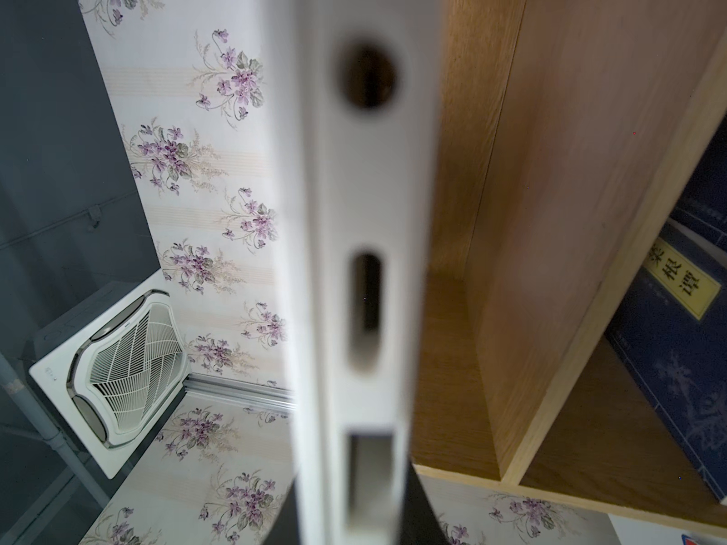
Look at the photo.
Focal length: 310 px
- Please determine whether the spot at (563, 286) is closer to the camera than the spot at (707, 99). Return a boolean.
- False
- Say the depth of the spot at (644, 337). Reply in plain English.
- About 29.0 centimeters from the camera.
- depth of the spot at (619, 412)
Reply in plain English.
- Around 27.0 centimeters.
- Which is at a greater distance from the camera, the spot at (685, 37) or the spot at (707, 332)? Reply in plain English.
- The farther one is the spot at (707, 332).
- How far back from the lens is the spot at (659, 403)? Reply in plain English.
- Approximately 26.9 centimeters.
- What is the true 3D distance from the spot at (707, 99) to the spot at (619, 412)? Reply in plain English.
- approx 25.7 centimeters
